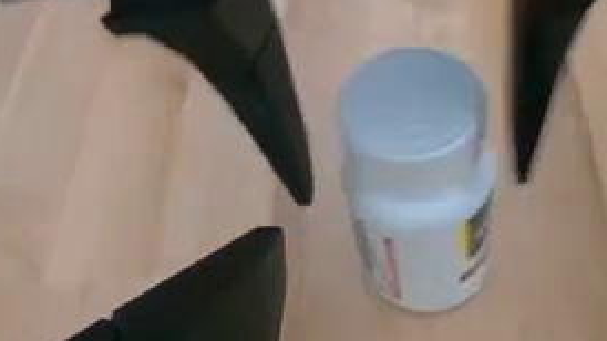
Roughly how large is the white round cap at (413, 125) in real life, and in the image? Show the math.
Physical span ≈ 4.4 cm
Opposite edges: (413, 49), (413, 193)
Span in the image = 193 − 49 = 144 px
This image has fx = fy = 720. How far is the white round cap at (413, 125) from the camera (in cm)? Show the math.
Distance from the camera = focal length × physical span ÷ span in the image = 720 × 4.4 ÷ 144 = 22.0 cm
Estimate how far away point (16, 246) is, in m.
0.298
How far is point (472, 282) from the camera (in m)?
0.260
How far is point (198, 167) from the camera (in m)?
0.318
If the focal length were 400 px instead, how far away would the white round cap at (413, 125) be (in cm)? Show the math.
Distance from the camera = focal length × physical span ÷ span in the image = 400 × 4.4 ÷ 144 = 12.2 cm
